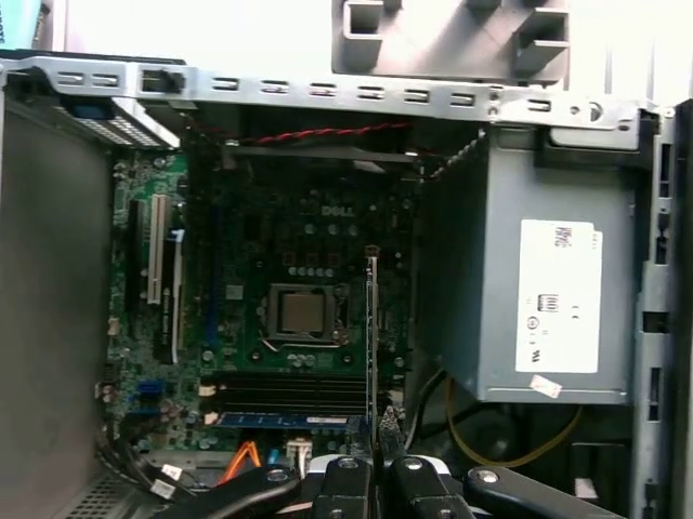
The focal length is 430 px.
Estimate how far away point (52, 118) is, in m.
0.27
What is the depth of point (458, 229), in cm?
26.3
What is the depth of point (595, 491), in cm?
22.5
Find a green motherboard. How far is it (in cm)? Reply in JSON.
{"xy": [239, 258], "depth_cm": 35.1}
